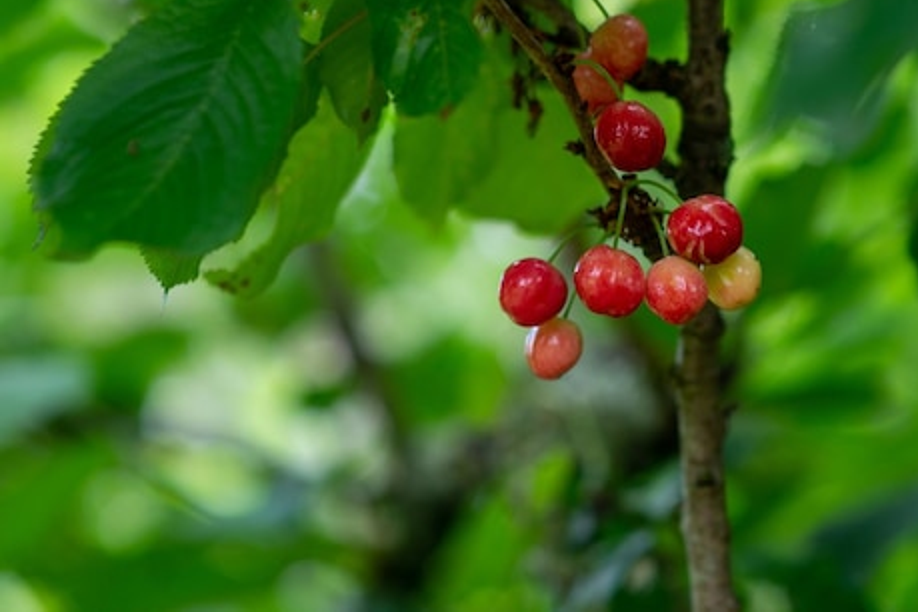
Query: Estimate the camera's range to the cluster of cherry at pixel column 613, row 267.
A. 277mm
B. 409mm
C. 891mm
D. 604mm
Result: D
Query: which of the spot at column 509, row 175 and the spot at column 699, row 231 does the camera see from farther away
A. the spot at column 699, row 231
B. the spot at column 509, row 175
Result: B
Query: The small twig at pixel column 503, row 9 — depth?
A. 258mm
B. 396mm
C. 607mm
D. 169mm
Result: C
